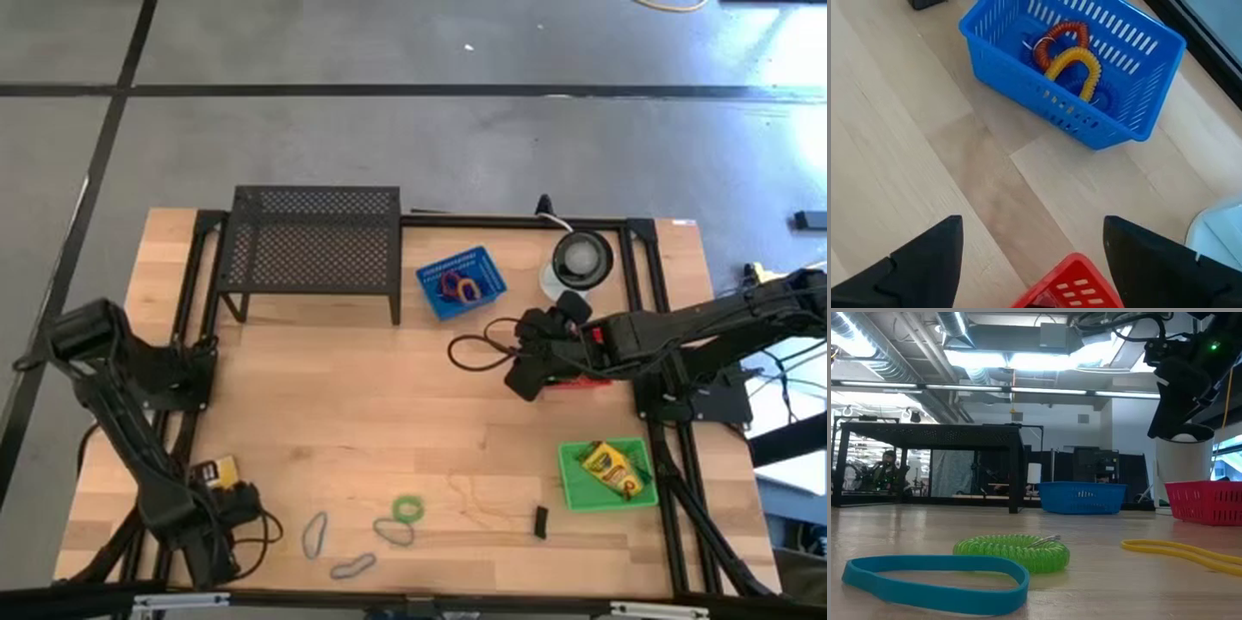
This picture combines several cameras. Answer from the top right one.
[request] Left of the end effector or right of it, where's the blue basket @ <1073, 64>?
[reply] Right!
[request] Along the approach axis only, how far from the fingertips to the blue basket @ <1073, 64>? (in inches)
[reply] 7.5 in along the approach axis.
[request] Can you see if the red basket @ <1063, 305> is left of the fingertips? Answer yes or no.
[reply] no
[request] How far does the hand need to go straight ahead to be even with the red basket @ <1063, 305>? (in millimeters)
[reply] Roughly 82 mm.
